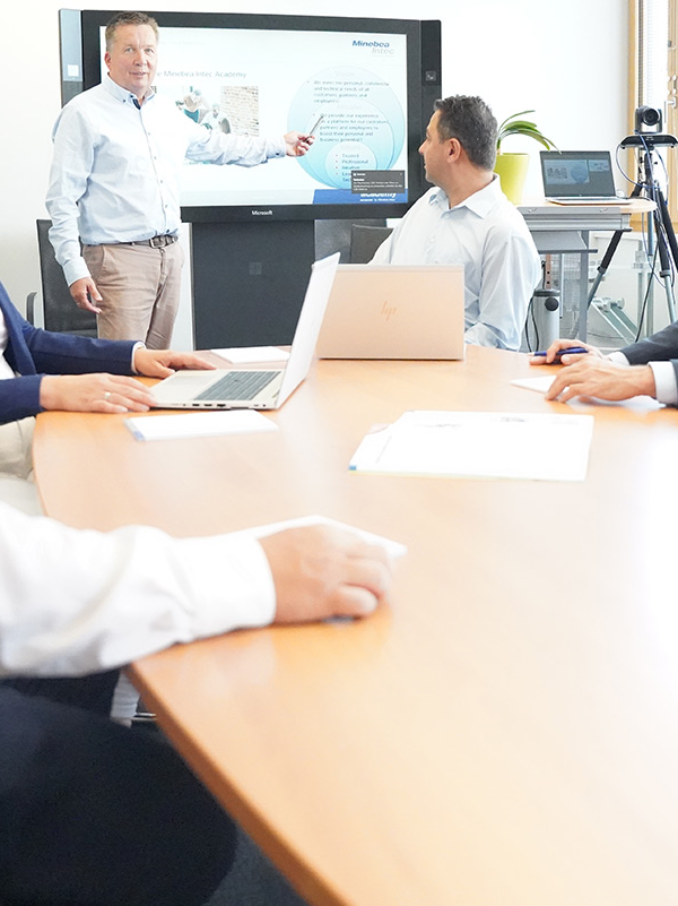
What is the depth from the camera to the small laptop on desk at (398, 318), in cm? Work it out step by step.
Opposite edges: (324, 312), (464, 314)
True size parallel to the image plane ≈ 30.3 cm
Apparent size = √((464 - 324)² + (314 - 312)²) = 140 px
Focal length ≈ 1040 px
Depth = focal length × true size / apparent size = 1040 × 30.3 / 140 = 225.1 cm
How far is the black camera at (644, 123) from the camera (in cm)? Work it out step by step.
Opposite edges: (620, 142), (677, 142)
True size parallel to the image plane ≈ 25.4 cm
Apparent size = 677 - 620 = 57 px
Depth = focal length × true size / apparent size = 1040 × 25.4 / 57 = 463.4 cm
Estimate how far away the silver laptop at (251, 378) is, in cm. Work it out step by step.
Opposite edges: (154, 407), (338, 266)
True size parallel to the image plane ≈ 40.6 cm
Apparent size = √((338 - 154)² + (407 - 266)²) = 232 px
Depth = focal length × true size / apparent size = 1040 × 40.6 / 232 = 182.0 cm
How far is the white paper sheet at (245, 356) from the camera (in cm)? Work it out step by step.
Opposite edges: (213, 355), (289, 351)
True size parallel to the image plane ≈ 17.1 cm
Apparent size = √((289 - 213)² + (355 - 351)²) = 76 px
Depth = focal length × true size / apparent size = 1040 × 17.1 / 76 = 234.0 cm
